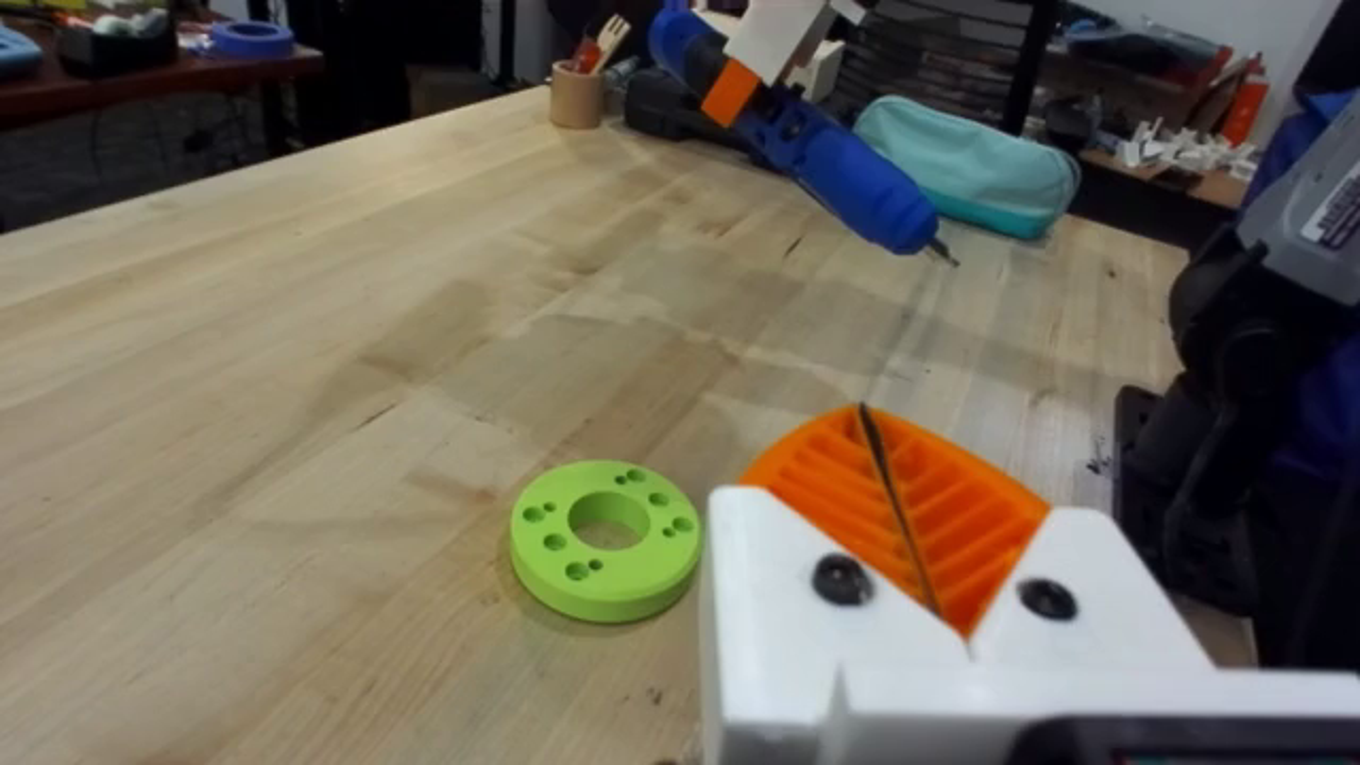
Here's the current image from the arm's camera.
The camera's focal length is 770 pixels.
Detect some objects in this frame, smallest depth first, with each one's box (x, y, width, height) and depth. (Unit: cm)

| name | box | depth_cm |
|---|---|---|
| green round disc | [510, 461, 191, 162] | 35.9 |
| teal pencil case | [854, 96, 228, 144] | 77.3 |
| wooden cup | [550, 62, 54, 68] | 83.5 |
| blue tape roll | [210, 21, 83, 39] | 123.5 |

